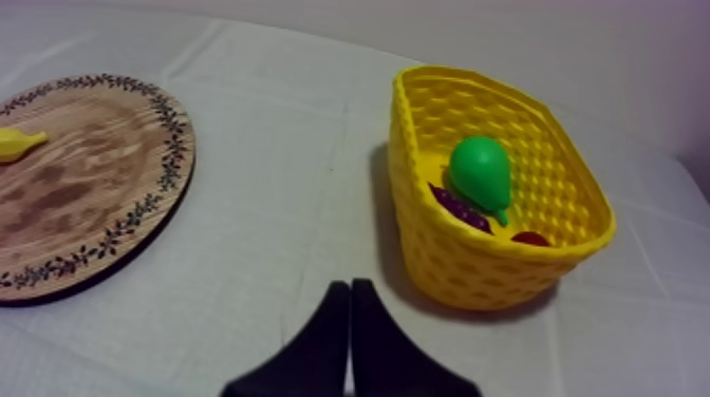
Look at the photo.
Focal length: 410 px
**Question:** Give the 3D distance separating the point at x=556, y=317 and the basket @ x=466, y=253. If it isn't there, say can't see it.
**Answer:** About 147 mm

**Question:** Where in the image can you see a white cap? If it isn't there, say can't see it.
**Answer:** can't see it

